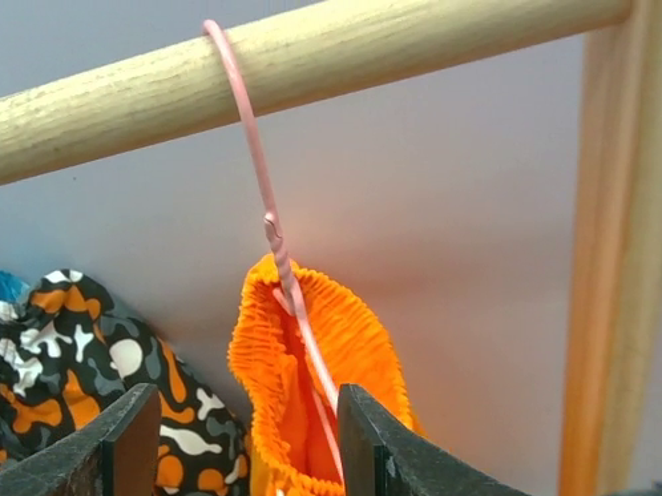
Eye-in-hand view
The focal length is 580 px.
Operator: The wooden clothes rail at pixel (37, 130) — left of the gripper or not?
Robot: Yep.
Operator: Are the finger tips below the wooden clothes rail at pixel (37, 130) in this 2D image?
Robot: Yep.
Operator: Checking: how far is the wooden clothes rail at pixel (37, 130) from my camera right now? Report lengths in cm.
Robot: ~19.1 centimetres.
